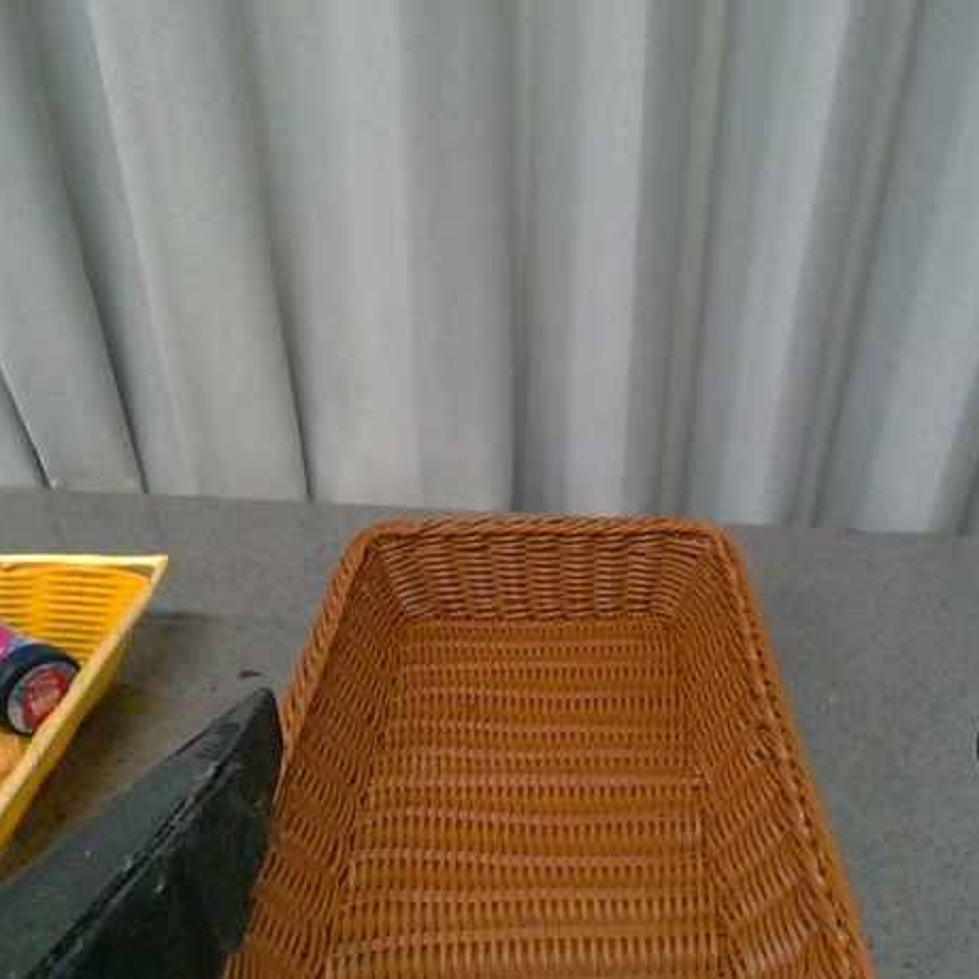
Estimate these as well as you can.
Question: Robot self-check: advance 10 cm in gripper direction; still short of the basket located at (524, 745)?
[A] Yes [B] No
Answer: A

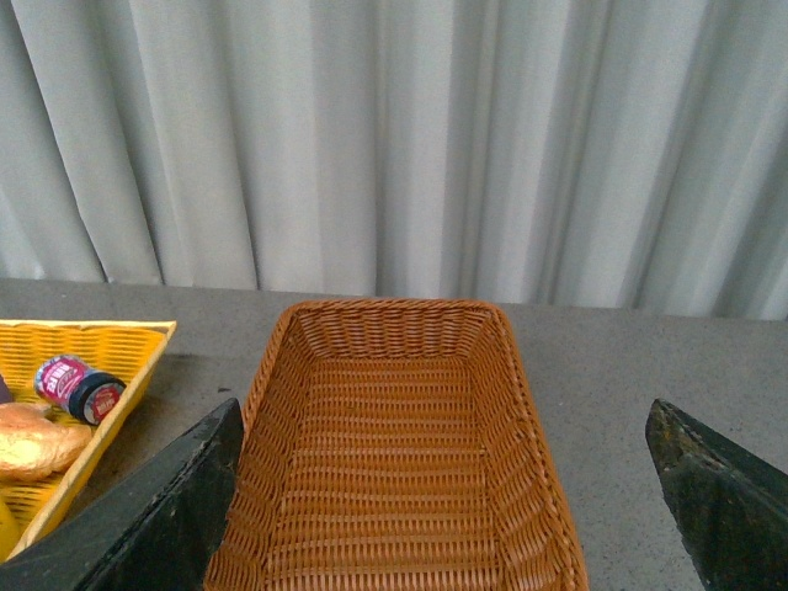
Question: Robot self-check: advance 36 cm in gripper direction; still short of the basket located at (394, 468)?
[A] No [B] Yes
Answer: A

